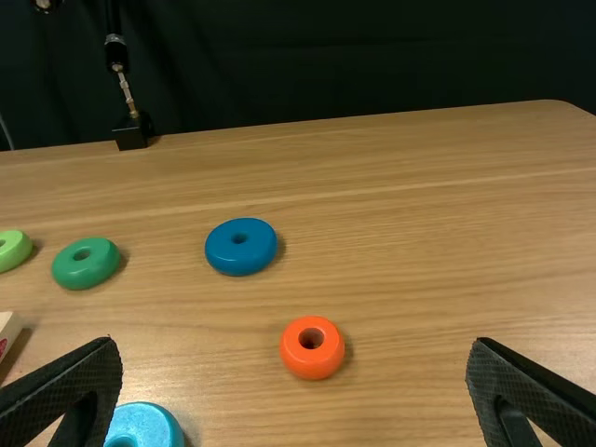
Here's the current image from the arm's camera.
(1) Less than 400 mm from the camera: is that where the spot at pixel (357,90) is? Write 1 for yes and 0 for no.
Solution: 0
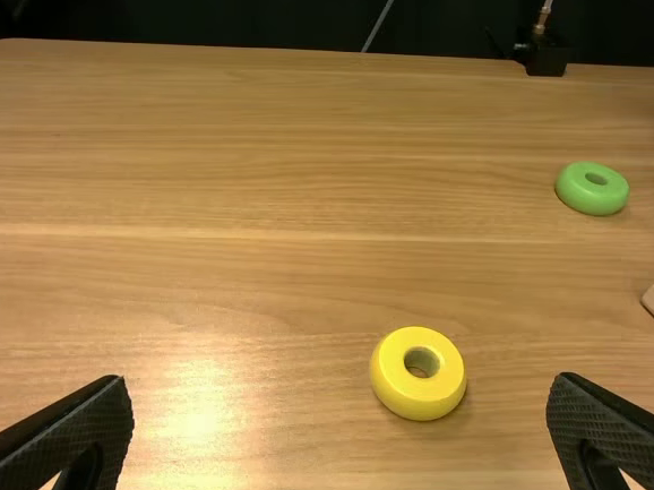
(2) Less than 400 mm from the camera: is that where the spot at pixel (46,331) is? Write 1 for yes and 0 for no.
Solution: 1
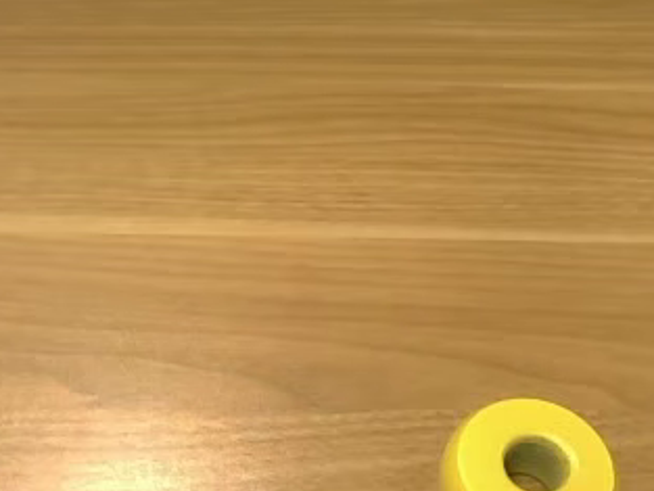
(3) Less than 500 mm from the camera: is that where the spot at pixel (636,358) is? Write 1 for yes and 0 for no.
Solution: 1
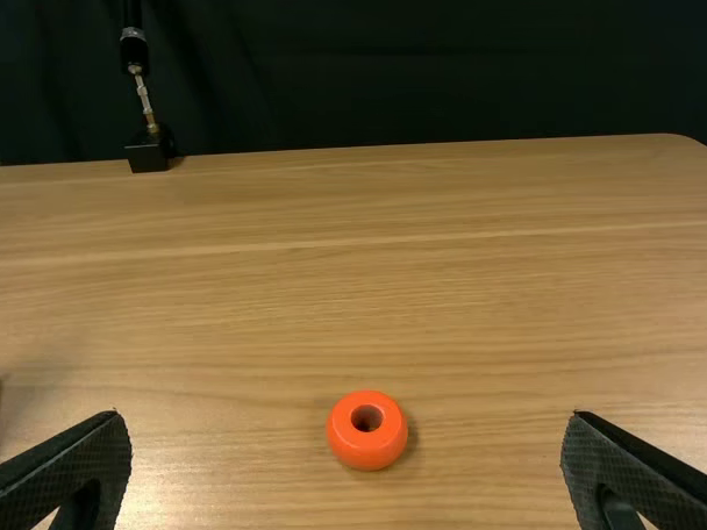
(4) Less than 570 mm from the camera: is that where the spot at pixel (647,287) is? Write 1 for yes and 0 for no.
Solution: 1
